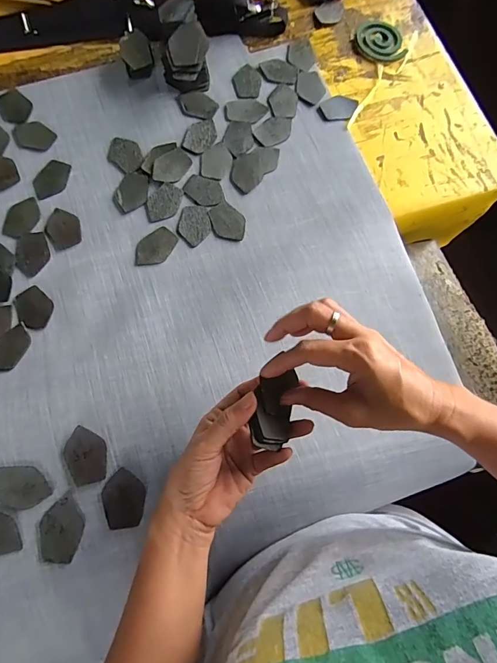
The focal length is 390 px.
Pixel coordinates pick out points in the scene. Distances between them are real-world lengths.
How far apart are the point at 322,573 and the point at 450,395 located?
0.533 ft

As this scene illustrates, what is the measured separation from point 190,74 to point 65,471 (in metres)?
0.488

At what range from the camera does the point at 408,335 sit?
47.3 cm

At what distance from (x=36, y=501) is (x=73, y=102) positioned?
1.634 ft

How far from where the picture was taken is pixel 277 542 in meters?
0.399

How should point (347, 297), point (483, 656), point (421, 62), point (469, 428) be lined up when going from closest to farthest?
point (483, 656), point (469, 428), point (347, 297), point (421, 62)

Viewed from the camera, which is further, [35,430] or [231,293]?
[231,293]

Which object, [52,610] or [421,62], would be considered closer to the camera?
[52,610]

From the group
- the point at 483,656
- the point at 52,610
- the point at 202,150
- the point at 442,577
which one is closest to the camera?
the point at 483,656

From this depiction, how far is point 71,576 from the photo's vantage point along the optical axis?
1.162 feet

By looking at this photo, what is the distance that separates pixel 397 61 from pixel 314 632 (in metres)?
0.690

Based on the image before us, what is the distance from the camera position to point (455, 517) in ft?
1.682

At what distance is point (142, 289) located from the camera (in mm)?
455

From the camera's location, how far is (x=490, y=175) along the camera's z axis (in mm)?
536

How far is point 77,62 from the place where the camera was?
0.557 meters

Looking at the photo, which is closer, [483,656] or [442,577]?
[483,656]

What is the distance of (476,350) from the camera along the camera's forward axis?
1.574ft

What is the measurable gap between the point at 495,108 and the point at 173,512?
1.540 meters

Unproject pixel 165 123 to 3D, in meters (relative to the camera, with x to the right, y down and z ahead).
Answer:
(-0.111, -0.278, 0.526)

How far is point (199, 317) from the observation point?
43.6cm

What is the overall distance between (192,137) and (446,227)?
37.9cm

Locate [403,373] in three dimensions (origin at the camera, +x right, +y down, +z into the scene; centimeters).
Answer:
(11.2, 3.1, 28.6)

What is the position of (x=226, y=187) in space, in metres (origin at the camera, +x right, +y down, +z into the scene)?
(-0.029, -0.183, 0.500)
